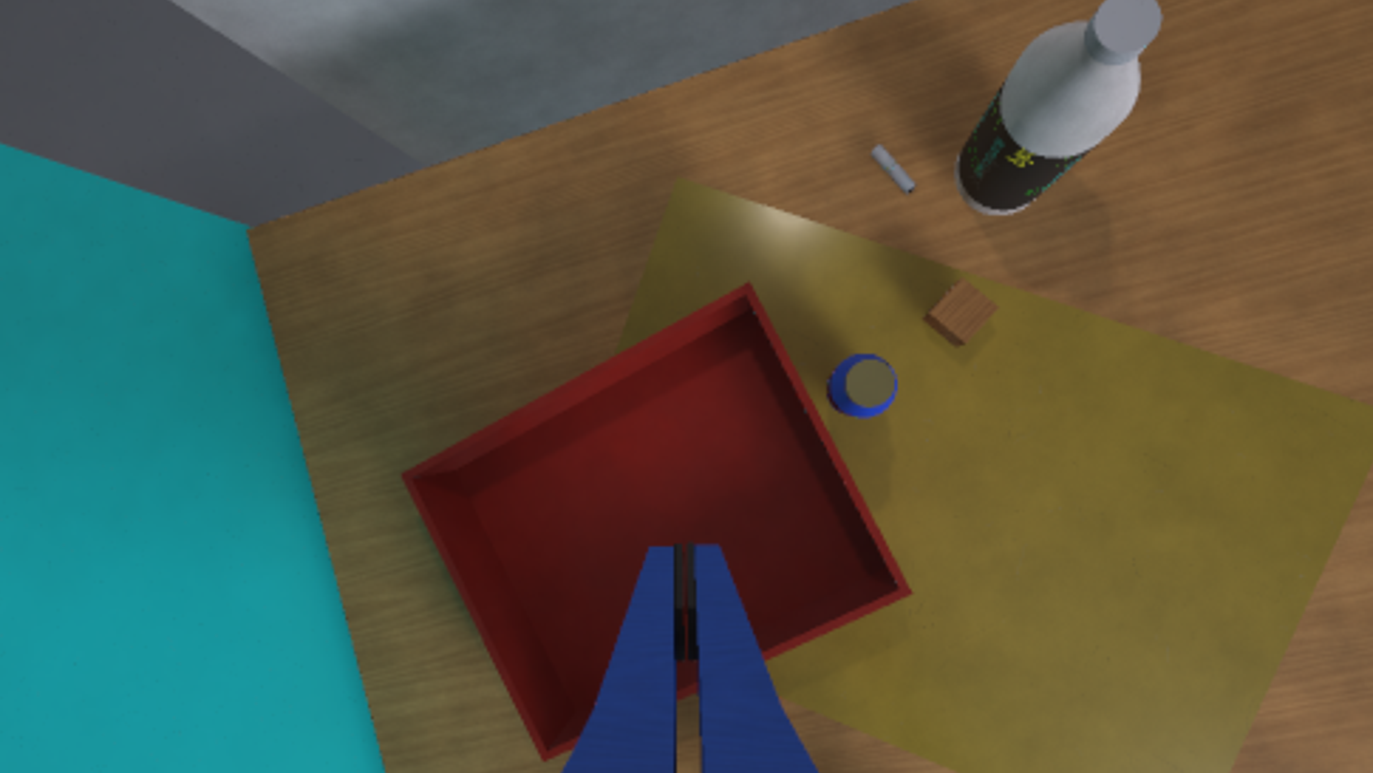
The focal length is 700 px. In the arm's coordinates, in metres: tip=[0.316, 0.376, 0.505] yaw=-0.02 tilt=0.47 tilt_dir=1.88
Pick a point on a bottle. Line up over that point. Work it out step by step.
Bottle: at (862, 386)
Where the gripper would land: (767, 451)
Gap right in the picture ≈ 0.065 m
Gap up in the picture ≈ 0.048 m
Picture right, in the arm's axes = (cos(yaw), sin(yaw)) = (cos(-0.02), sin(-0.02)) = (1.000, -0.020)
Picture up, in the arm's axes = (-sin(yaw), cos(yaw)) = (0.020, 1.000)
Move = gap right * picture right + gap up * picture up = 0.065 * (1.000, -0.020) + 0.048 * (0.020, 1.000) = (0.066, 0.047) m
New position = tip + move = (0.316, 0.376) + (0.066, 0.047) = (0.382, 0.423) m
Length of the move = sqrt(0.066^2 + 0.047^2) = 0.081 m
Already lined up (within 0.02 m)? 0.081 >= 0.02, so no
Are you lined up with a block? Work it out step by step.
Block: at (961, 312)
Where the gripper would land: (767, 451)
Gap right in the picture ≈ 0.147 m
Gap up in the picture ≈ 0.105 m
Picture right, in the arm's axes = (cos(yaw), sin(yaw)) = (cos(-0.02), sin(-0.02)) = (1.000, -0.020)
Picture up, in the arm's axes = (-sin(yaw), cos(yaw)) = (0.020, 1.000)
Move = gap right * picture right + gap up * picture up = 0.147 * (1.000, -0.020) + 0.105 * (0.020, 1.000) = (0.149, 0.102) m
New position = tip + move = (0.316, 0.376) + (0.149, 0.102) = (0.465, 0.478) m
Length of the move = sqrt(0.149^2 + 0.102^2) = 0.181 m
Lined up (within 0.02 m)? 0.181 >= 0.02, so no
